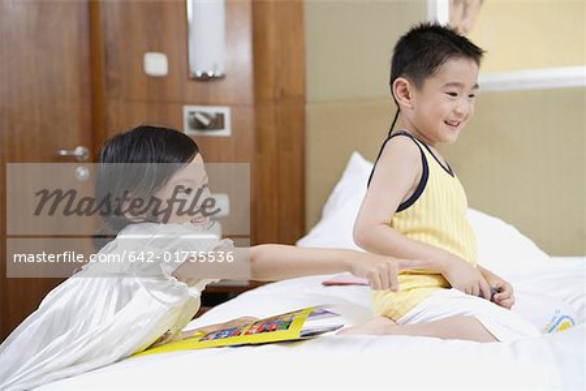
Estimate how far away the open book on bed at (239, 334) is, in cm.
101.6
